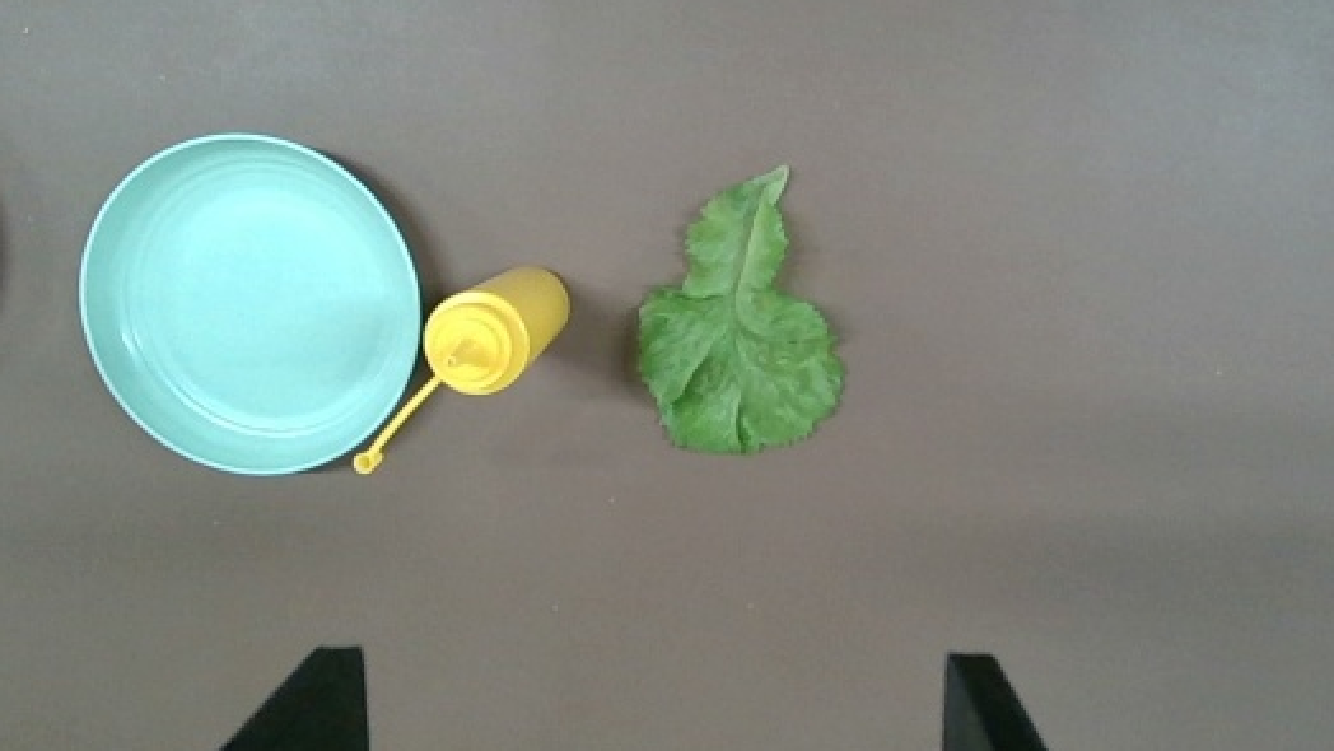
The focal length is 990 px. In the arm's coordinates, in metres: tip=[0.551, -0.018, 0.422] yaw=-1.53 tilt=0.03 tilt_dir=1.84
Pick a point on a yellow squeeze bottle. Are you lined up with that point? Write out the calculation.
Yellow squeeze bottle: pixel (495, 327)
Where the gripper would land: (724, 333)
Error right in the image ~ -0.097 m
Error up in the image ~ 0.023 m
Image right, in the arm's axes = (cos(yaw), sin(yaw)) = (cos(-1.53), sin(-1.53)) = (0.041, -0.999)
Image up, in the arm's axes = (-sin(yaw), cos(yaw)) = (0.999, 0.041)
Move = error right * image right + error up * image up = -0.097 * (0.041, -0.999) + 0.023 * (0.999, 0.041) = (0.019, 0.098) m
Target = tip + move = (0.551, -0.018) + (0.019, 0.098) = (0.570, 0.080) m
Distance to move = sqrt(0.019**2 + 0.098**2) = 0.100 m
Lined up (within 0.02 m)? 0.100 >= 0.02, so no
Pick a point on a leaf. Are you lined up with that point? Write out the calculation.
Leaf: pixel (737, 357)
Where the gripper would land: (724, 333)
Error right in the image ~ 0.007 m
Error up in the image ~ -0.014 m
Image right, in the arm's axes = (cos(yaw), sin(yaw)) = (cos(-1.53), sin(-1.53)) = (0.041, -0.999)
Image up, in the arm's axes = (-sin(yaw), cos(yaw)) = (0.999, 0.041)
Move = error right * image right + error up * image up = 0.007 * (0.041, -0.999) + (-0.014) * (0.999, 0.041) = (-0.014, -0.008) m
Target = tip + move = (0.551, -0.018) + (-0.014, -0.008) = (0.537, -0.026) m
Distance to move = sqrt((-0.014)**2 + (-0.008)**2) = 0.016 m
Lined up (within 0.02 m)? 0.016 < 0.02, so yes
